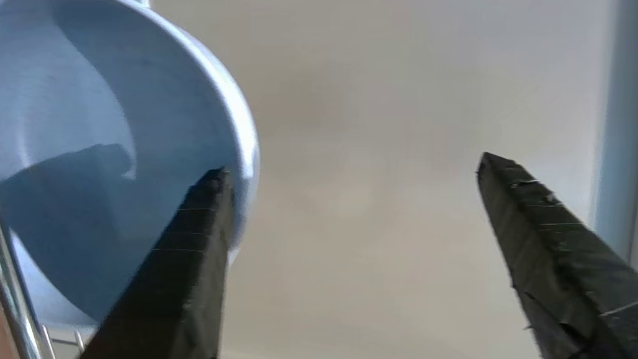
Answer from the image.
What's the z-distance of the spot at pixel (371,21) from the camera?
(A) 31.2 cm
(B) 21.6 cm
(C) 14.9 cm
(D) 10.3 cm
B
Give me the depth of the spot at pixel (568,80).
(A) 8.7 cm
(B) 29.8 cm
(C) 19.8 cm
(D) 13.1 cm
C
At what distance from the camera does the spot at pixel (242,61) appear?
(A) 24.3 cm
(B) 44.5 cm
A
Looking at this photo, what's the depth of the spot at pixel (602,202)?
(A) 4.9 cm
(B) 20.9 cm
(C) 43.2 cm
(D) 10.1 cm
B
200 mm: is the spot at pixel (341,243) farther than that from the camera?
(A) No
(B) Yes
B
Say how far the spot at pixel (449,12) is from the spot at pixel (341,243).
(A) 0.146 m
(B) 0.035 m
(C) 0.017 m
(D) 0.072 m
A
